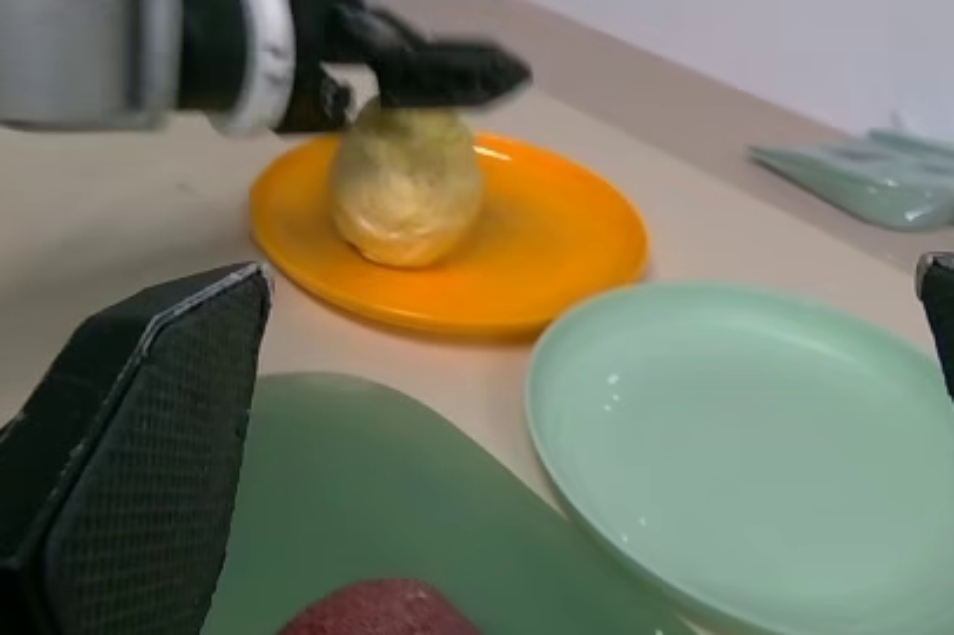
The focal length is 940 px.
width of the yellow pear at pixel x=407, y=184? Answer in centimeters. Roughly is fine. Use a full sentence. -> The yellow pear at pixel x=407, y=184 has a width of 7 cm.
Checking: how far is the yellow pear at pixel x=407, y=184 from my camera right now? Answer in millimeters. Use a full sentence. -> In this image, the depth of the yellow pear at pixel x=407, y=184 is roughly 406 mm.
